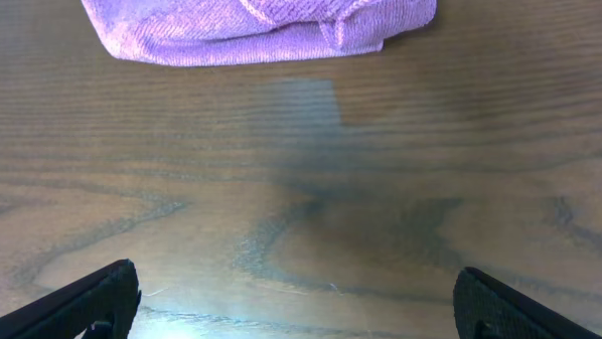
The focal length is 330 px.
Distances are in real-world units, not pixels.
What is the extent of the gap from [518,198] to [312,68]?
5.59 inches

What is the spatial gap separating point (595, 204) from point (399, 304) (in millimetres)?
119

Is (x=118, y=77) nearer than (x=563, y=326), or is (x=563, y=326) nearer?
(x=563, y=326)

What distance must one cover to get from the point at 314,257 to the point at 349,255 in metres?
0.020

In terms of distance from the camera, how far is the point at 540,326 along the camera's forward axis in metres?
0.064

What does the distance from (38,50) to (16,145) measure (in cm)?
7.2

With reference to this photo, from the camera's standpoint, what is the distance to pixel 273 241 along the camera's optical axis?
0.609ft

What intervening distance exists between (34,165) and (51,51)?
3.33 inches

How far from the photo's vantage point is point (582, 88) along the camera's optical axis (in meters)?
0.195

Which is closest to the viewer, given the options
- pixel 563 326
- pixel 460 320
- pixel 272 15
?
pixel 563 326

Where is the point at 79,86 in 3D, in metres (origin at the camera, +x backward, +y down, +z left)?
(-0.220, -0.058, 0.153)

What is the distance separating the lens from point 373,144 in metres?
0.195

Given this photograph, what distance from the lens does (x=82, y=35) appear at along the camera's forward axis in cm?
23.0

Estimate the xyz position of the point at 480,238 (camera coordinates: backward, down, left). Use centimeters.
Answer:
(-17.8, 3.8, -9.7)

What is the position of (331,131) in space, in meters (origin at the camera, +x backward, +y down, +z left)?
(-0.199, -0.023, -0.019)

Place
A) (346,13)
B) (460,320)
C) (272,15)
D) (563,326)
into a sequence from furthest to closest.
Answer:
1. (272,15)
2. (346,13)
3. (460,320)
4. (563,326)

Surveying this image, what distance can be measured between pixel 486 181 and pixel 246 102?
0.493 ft

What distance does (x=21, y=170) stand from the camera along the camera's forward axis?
8.18 inches

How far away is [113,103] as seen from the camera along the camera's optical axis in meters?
0.215

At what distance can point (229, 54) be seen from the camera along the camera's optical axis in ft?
0.674

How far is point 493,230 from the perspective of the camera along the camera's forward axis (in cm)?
17.9

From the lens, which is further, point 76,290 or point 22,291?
point 22,291

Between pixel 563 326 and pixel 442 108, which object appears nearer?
pixel 563 326
